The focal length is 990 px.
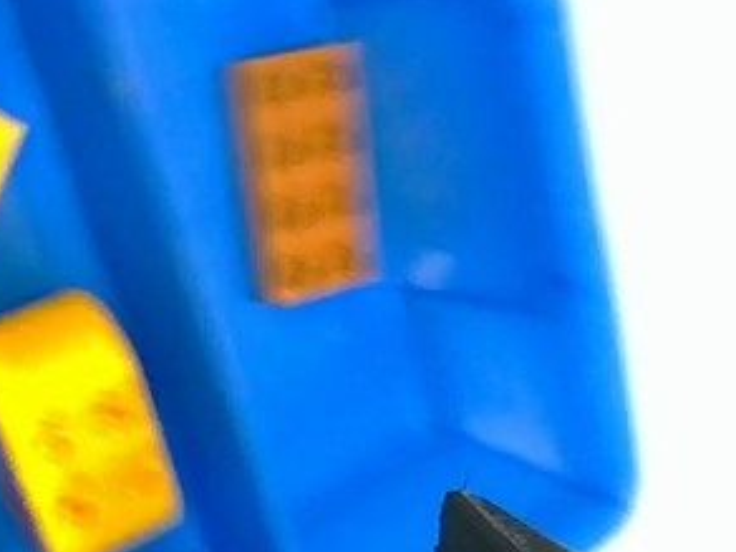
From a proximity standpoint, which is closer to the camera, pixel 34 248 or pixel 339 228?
pixel 34 248

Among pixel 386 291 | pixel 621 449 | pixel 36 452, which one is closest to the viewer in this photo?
pixel 36 452

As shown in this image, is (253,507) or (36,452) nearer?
(36,452)

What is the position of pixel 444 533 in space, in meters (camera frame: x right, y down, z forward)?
(0.011, 0.038, 0.146)

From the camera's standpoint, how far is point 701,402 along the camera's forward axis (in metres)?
0.40

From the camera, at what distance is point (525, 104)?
225 millimetres

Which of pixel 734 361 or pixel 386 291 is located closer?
pixel 386 291

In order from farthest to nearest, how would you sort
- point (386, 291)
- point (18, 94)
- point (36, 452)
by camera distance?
point (386, 291), point (18, 94), point (36, 452)

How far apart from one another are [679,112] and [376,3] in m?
0.16

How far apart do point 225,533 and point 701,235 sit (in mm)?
224

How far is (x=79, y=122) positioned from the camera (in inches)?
8.47

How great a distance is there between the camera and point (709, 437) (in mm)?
410

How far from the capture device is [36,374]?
0.652 ft

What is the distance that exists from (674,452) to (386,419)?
0.15 meters

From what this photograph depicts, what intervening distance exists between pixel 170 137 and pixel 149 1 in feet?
0.11

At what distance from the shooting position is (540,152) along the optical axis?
0.23 meters

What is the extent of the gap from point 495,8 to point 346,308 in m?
0.10

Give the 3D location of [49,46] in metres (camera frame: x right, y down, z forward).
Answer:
(-0.068, -0.049, 0.211)

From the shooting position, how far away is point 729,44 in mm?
381

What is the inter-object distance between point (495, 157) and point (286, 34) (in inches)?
2.66

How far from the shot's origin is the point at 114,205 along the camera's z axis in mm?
218

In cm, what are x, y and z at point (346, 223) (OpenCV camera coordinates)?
(-0.7, -1.4, 27.5)

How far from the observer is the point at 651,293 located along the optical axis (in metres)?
0.38
